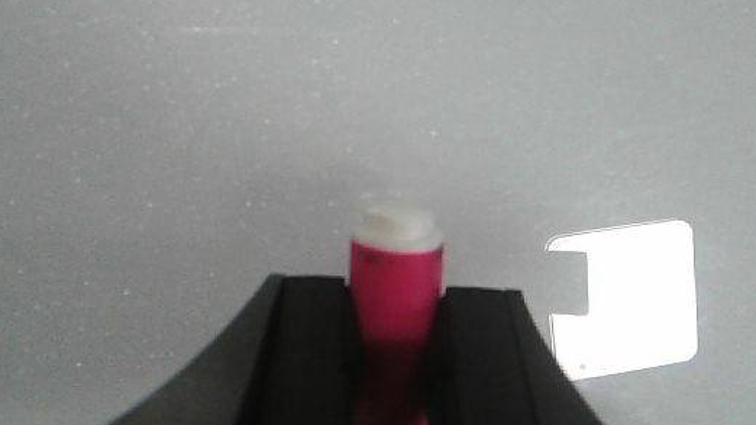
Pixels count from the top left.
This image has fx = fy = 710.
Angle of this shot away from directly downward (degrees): 13 degrees
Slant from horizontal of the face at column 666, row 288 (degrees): 1 degree
